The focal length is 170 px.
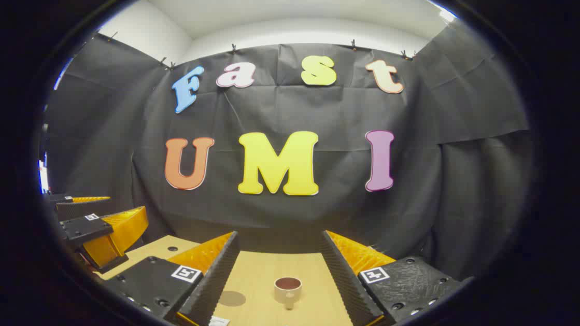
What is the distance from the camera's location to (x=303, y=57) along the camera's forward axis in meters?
0.81

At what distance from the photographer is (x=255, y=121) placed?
2.522 ft

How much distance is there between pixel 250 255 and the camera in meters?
0.65

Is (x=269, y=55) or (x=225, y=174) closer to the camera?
(x=225, y=174)

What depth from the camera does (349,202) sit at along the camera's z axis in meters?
0.69

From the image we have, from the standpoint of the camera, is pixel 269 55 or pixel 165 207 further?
pixel 269 55

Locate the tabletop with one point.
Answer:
(313,308)

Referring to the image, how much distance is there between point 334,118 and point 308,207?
477 mm

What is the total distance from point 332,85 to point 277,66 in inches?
13.36

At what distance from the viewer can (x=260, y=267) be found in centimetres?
55.4

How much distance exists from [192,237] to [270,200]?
1.625 feet

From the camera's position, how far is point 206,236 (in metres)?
0.69

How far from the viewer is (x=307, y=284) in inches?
17.29

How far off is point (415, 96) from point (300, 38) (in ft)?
2.97

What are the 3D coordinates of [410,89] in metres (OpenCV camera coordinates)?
(0.750, -0.508, 0.726)

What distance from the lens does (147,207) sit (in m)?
0.68

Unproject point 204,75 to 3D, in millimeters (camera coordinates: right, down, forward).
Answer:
(-536, -630, 822)

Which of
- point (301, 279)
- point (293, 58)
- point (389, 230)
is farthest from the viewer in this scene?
point (293, 58)
